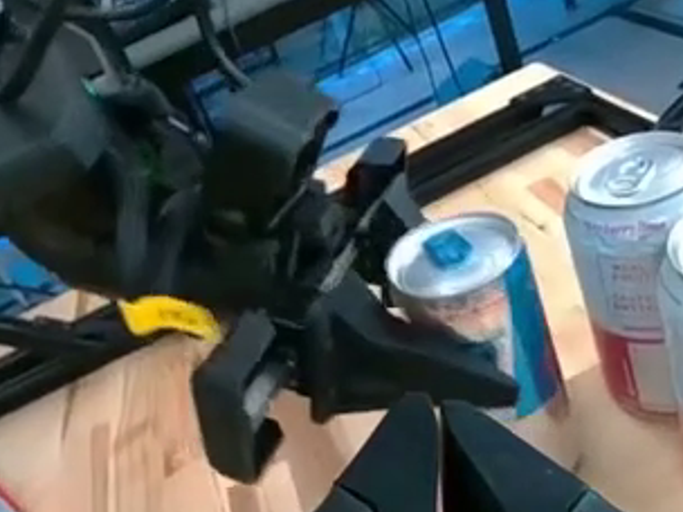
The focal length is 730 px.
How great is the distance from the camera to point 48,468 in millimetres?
576

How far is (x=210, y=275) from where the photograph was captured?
0.298 metres

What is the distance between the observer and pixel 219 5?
41.03 inches

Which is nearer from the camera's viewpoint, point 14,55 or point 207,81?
point 14,55

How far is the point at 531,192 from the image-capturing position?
2.069 feet

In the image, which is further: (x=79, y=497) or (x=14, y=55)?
(x=79, y=497)

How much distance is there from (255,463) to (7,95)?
0.154 m

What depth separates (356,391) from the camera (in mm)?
278

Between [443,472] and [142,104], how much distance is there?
265 millimetres

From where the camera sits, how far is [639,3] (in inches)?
128.90

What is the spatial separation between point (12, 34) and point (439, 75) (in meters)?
3.101

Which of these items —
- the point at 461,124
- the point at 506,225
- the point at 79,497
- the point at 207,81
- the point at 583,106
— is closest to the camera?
the point at 506,225

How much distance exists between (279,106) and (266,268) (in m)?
0.061

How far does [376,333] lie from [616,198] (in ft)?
0.356

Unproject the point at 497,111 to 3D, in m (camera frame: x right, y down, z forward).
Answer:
(0.160, -0.147, 0.743)

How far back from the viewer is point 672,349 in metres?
0.252

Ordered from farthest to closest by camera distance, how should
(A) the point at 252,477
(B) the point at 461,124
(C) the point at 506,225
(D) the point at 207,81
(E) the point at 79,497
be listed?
(D) the point at 207,81 > (B) the point at 461,124 > (E) the point at 79,497 > (C) the point at 506,225 > (A) the point at 252,477

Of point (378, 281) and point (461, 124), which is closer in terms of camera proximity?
point (378, 281)

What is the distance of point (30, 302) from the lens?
32.14 inches

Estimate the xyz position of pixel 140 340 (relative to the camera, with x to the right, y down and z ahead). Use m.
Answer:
(-0.181, 0.077, 0.667)

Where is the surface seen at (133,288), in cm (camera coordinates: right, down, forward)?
(-8.6, 1.4, 30.9)

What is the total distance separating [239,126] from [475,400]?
0.436 ft

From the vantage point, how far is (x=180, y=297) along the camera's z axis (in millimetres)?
306
